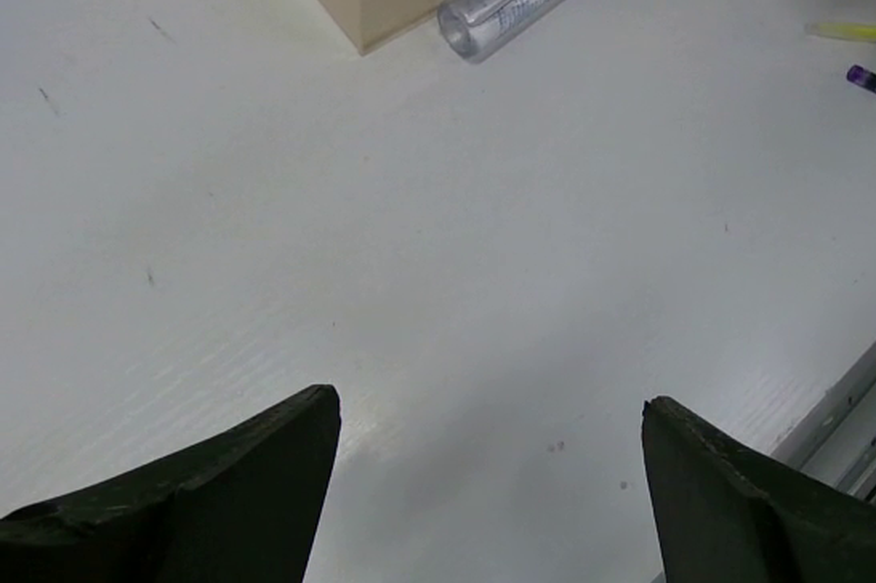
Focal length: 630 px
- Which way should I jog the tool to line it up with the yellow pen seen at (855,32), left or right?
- right
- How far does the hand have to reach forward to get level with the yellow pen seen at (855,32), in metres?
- 0.341 m
